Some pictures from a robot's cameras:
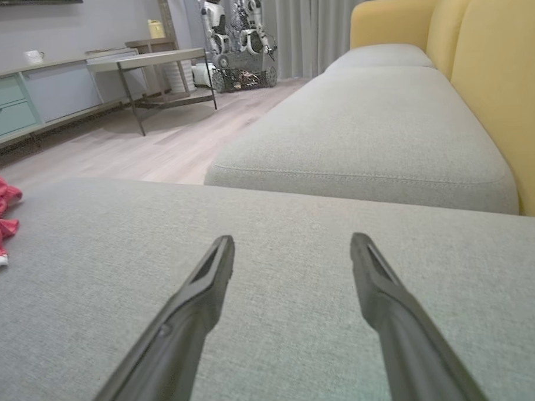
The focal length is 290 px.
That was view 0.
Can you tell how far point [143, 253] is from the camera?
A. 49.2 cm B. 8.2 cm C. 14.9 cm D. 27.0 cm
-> D.
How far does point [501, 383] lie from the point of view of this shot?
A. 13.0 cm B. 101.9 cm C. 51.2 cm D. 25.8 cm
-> A.
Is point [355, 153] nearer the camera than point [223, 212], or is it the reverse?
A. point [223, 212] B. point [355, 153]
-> A.
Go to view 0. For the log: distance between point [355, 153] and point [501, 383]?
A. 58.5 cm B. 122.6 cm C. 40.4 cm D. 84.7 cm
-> C.
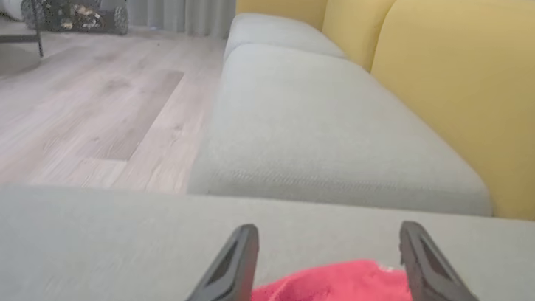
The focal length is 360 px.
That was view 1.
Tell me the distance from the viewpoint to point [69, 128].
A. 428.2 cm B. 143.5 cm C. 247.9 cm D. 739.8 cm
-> B.
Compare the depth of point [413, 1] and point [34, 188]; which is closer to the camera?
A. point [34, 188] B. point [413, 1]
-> A.
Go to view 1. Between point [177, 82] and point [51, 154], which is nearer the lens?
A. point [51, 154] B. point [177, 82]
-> A.
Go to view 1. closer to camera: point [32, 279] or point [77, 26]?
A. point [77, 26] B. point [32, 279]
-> B.
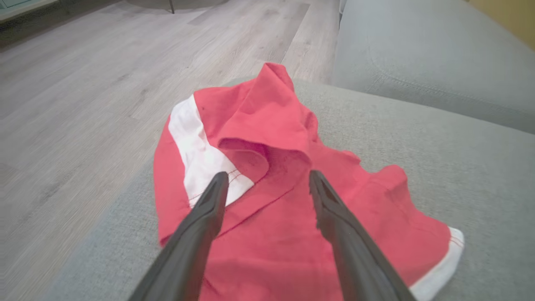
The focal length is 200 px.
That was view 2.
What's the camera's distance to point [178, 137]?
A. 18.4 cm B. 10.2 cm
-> A.
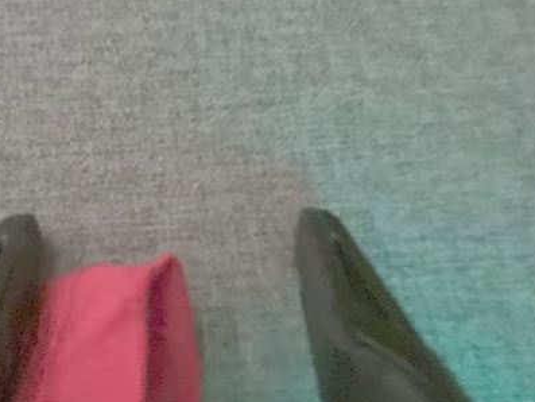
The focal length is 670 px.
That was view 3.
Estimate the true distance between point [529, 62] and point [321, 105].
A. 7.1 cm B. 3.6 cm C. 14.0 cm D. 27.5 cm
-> B.
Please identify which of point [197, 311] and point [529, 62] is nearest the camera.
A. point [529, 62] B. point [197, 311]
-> B.
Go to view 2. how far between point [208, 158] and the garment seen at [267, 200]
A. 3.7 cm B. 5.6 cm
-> B.
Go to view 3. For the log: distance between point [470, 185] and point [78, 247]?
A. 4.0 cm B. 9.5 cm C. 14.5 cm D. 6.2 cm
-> D.
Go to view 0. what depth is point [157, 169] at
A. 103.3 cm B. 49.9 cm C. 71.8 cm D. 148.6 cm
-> D.
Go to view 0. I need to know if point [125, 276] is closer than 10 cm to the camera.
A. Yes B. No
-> B.
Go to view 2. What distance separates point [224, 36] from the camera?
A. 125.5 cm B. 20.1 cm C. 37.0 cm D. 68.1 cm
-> A.
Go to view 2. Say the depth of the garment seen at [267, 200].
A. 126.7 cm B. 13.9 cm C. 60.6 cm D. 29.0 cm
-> B.
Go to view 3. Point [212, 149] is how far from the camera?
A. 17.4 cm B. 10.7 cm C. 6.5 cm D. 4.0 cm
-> B.
